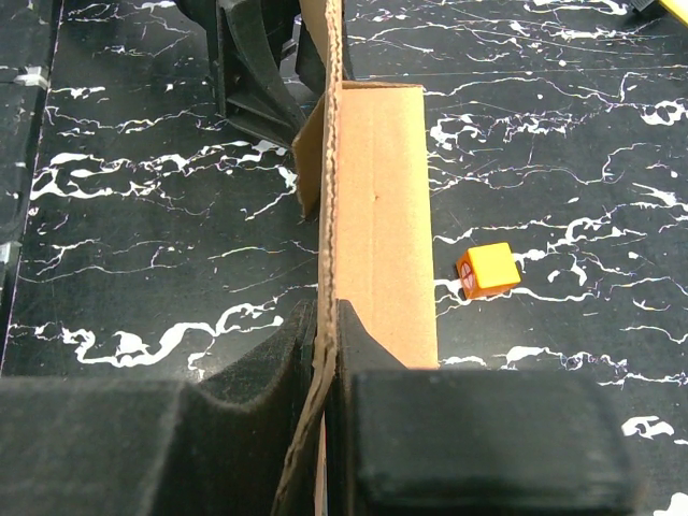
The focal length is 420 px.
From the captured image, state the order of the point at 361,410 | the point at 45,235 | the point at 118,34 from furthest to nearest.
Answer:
the point at 118,34, the point at 45,235, the point at 361,410

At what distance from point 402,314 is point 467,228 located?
0.133 metres

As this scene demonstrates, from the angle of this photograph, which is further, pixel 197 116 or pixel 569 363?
pixel 197 116

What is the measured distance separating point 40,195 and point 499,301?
34.3 cm

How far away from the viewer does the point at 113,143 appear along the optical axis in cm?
32.7

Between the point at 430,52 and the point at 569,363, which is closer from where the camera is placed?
the point at 569,363

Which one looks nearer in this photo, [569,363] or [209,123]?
[569,363]

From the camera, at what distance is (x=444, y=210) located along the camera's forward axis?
1.054 ft

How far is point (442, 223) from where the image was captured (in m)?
0.317

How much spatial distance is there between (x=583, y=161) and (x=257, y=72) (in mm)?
267

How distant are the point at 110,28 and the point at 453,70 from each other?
0.997 feet

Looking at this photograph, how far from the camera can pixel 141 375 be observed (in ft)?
0.878

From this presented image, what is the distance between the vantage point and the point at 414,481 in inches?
1.43

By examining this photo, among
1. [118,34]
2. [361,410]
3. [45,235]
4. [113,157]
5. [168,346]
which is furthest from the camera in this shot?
[118,34]

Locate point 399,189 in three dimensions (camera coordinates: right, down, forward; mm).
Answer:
(29, -38, 224)

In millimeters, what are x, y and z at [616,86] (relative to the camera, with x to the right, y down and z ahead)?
(244, -157, 375)

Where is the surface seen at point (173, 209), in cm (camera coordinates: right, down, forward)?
(-12.6, -3.9, 31.0)

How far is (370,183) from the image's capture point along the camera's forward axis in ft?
0.739

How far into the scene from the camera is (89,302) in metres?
0.283

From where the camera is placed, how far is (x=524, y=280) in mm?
305

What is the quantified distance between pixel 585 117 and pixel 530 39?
94mm

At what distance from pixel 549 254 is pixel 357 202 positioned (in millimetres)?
175

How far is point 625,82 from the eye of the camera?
0.378 m
